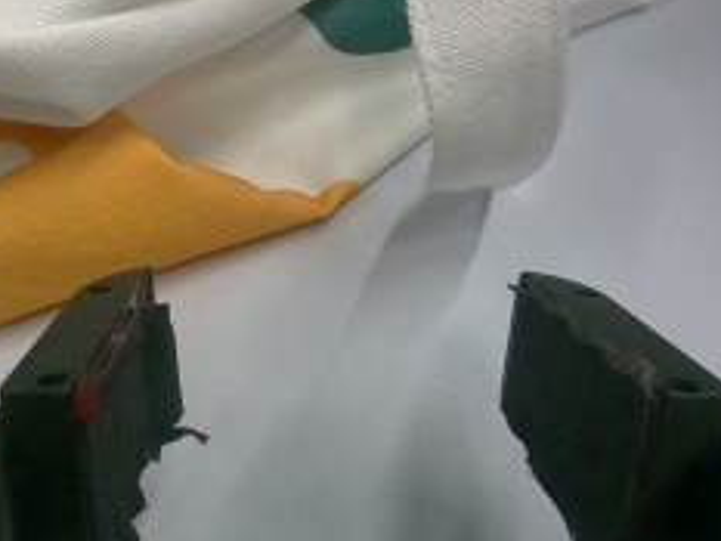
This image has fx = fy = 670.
**What depth does the camera see the strap at (x=484, y=54) at?**
about 10.5cm

**Depth of the point at (x=673, y=214) from the viewer?**
about 16.5cm

**Which lies at the greater depth: the point at (x=249, y=292) or the point at (x=617, y=162)?**
the point at (x=617, y=162)

**Which is at a greater distance from the camera, the point at (x=258, y=394) or the point at (x=558, y=496)?**
the point at (x=258, y=394)

**How distant is the point at (x=608, y=255) from the strap at (x=484, y=54)?**
about 7.0cm

**Can you tell how far the point at (x=608, y=255) is from the camera?**
about 15.7cm

**Please tell me the depth of the point at (x=329, y=391) as seen from the camera.**
about 13.2cm

